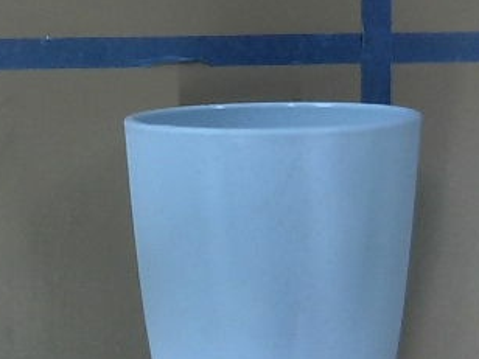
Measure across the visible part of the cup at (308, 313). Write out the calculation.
Actual size ≈ 7.3 cm
Endpoints: (145, 313), (403, 313)
Size in pixels = 403 - 145 = 258 px
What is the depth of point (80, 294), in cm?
23.5
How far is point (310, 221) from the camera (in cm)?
16.9
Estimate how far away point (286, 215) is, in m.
0.168
